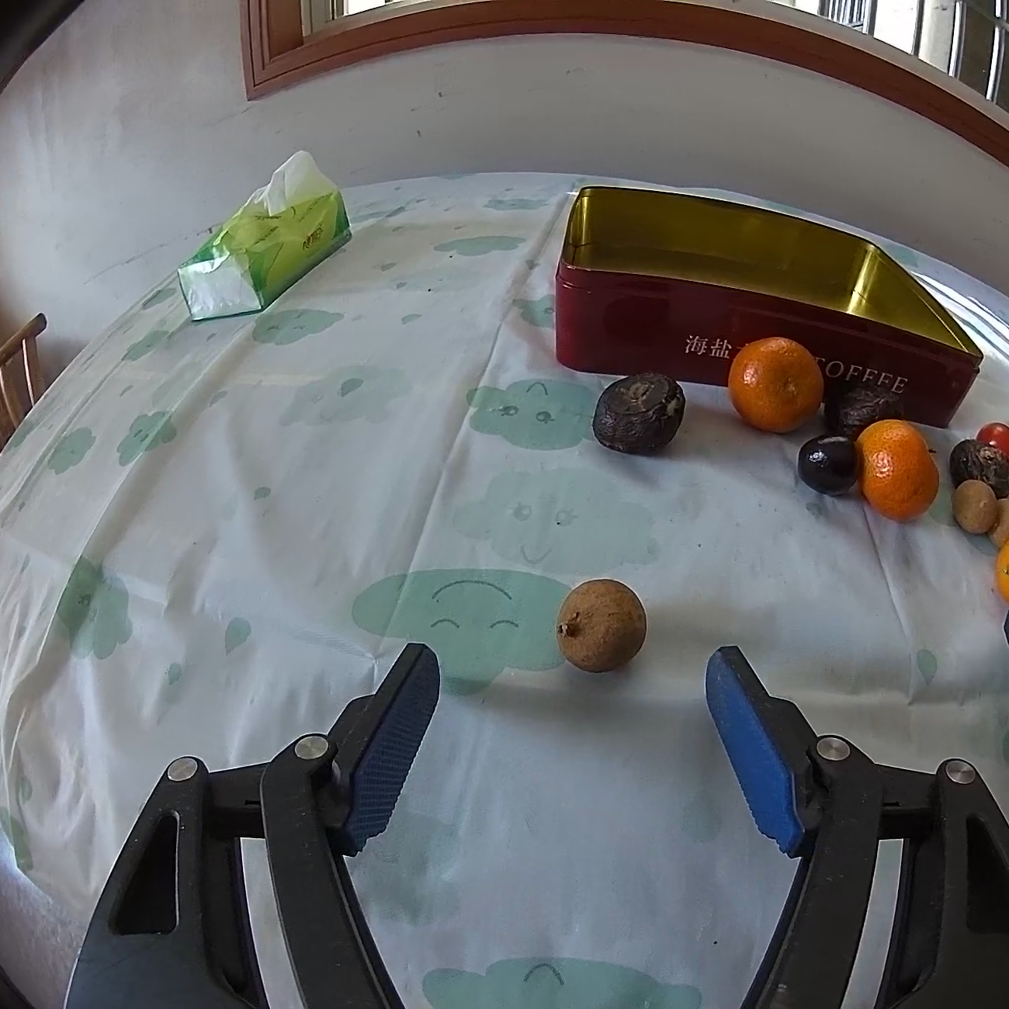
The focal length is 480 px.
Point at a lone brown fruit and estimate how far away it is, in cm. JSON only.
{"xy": [600, 624], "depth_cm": 11.8}
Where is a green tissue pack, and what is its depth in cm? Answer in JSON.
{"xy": [266, 237], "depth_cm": 24.8}
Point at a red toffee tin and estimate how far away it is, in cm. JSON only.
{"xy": [631, 333], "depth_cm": 19.5}
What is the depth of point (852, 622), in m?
0.14
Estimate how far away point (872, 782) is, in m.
0.06
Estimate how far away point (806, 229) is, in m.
0.28
